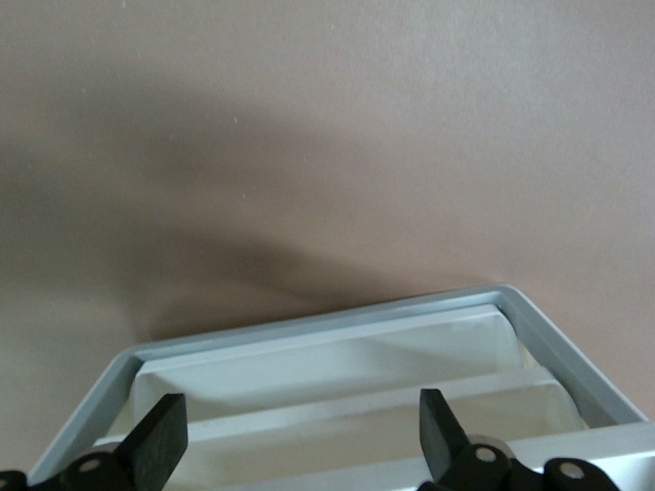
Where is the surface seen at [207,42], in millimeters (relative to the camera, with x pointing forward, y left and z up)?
(214, 67, 113)

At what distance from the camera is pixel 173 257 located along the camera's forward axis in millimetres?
267

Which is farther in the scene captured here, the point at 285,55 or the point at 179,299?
the point at 179,299

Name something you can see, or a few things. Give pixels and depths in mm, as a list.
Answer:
- stacked white drawer fronts [338,371]: 266 mm

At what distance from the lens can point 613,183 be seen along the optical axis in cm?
24.9

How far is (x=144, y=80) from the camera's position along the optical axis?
8.71 inches

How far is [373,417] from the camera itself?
0.667 ft

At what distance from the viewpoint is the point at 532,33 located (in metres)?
0.213

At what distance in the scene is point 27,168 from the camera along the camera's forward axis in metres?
0.241

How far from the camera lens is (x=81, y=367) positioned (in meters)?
0.304

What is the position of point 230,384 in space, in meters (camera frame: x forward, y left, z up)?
(0.266, 0.067, -0.090)

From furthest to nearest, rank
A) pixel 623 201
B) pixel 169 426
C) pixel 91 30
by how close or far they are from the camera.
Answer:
pixel 623 201 > pixel 91 30 > pixel 169 426

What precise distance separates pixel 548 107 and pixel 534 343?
0.137 meters

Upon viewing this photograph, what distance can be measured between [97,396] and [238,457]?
3.80 inches

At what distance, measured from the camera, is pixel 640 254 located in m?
0.269

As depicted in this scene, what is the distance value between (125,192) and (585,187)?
291 millimetres

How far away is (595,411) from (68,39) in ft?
1.061

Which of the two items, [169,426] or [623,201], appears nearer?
[169,426]
